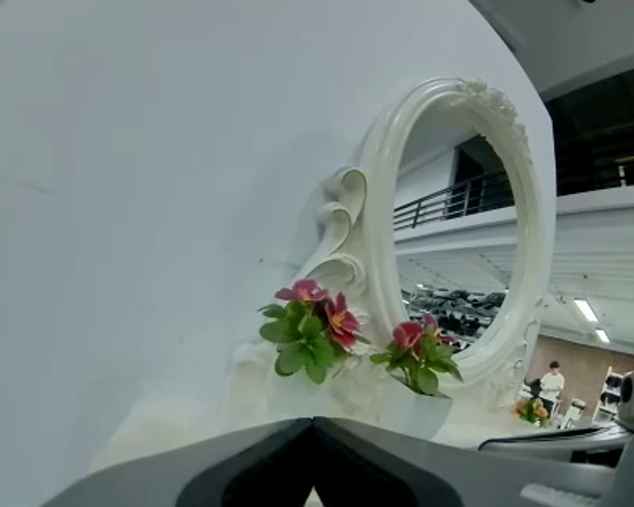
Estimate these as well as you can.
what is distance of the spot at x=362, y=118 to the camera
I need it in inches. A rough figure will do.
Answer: Approximately 14 inches
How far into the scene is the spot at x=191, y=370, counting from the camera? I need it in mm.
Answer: Approximately 251 millimeters
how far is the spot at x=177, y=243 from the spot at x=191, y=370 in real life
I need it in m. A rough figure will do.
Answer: Approximately 0.16 meters
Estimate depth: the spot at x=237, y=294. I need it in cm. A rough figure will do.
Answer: Approximately 28 centimeters
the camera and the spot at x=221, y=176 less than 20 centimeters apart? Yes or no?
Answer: No
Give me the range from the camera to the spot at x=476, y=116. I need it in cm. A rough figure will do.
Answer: Approximately 43 centimeters
